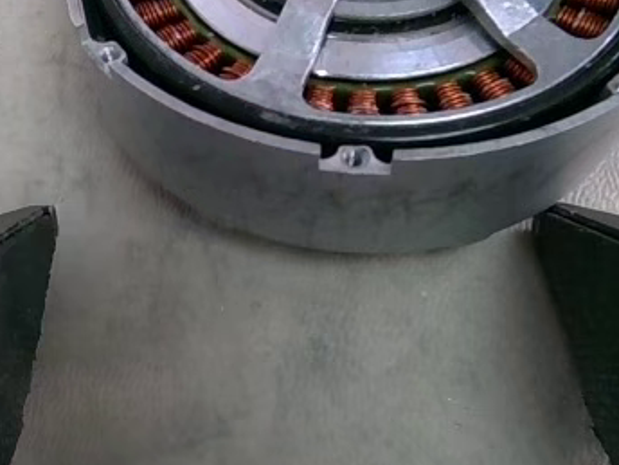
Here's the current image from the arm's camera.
1. What is the distance between the camera and point <348, 56>, in centimeters?
8.2
2. I need to know if point <135, 199> is closer than 6 cm to the camera.
no
3. depth of point <166, 118>
(in centimeters)
7.4
4. Range to point <157, 100>, in centimeters?
7.2
